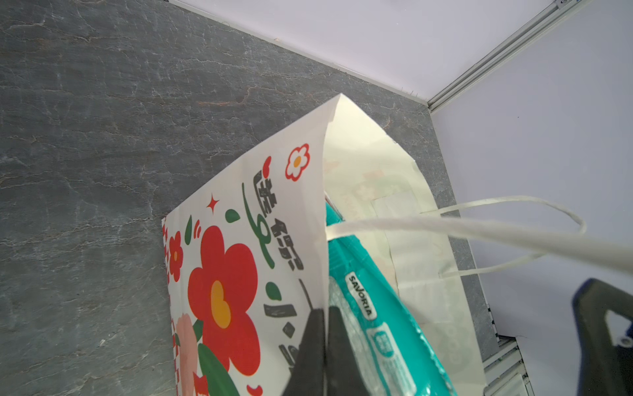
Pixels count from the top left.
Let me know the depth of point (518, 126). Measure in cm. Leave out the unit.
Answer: 61.6
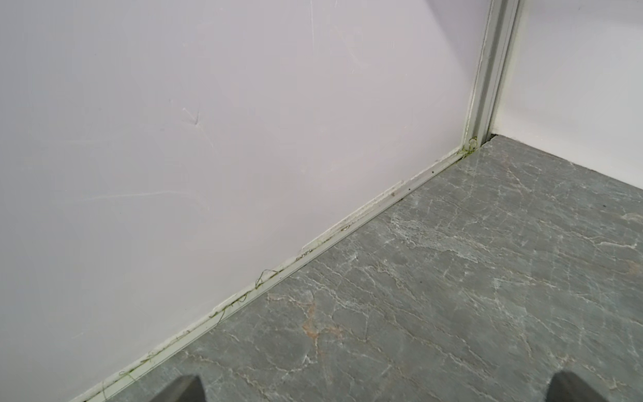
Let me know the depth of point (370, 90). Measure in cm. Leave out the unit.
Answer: 36.5
